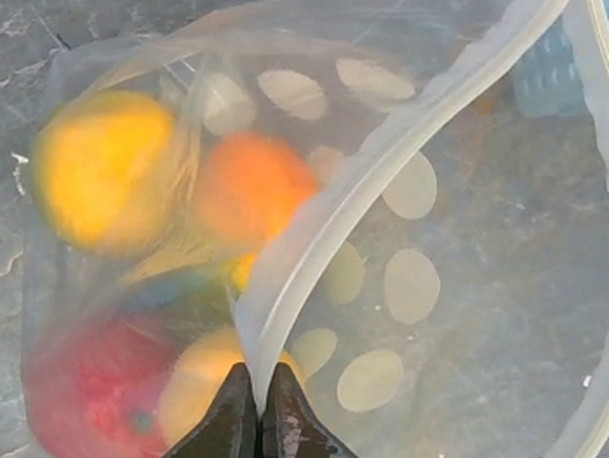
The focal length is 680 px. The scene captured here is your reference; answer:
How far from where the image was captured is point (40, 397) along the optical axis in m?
0.341

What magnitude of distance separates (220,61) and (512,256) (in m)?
0.194

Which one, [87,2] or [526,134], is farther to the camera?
[526,134]

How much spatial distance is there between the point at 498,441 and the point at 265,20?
0.876 feet

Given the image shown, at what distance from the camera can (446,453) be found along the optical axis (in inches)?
15.13

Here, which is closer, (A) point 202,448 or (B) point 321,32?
(A) point 202,448

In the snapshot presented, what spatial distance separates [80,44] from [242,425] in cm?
28.8

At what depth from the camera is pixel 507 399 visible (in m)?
0.392

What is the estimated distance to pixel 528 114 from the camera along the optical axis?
382 millimetres

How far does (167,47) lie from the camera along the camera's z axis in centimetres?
34.9

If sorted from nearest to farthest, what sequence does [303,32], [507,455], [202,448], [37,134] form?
[202,448], [37,134], [303,32], [507,455]

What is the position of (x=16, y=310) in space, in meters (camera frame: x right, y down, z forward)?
(-0.149, 0.042, 0.342)

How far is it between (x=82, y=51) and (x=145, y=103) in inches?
1.57

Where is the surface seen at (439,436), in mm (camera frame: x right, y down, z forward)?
(77, 119, 385)

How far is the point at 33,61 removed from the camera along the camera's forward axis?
1.112ft

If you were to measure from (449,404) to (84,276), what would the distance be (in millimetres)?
215

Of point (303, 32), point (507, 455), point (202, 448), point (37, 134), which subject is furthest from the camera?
point (507, 455)

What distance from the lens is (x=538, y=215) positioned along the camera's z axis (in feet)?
1.284

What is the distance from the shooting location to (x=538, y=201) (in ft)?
1.283

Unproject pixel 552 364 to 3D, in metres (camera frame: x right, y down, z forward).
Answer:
(0.144, 0.079, 0.394)

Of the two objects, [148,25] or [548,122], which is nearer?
[148,25]

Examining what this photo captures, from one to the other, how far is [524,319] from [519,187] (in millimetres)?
76

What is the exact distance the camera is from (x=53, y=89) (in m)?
0.341
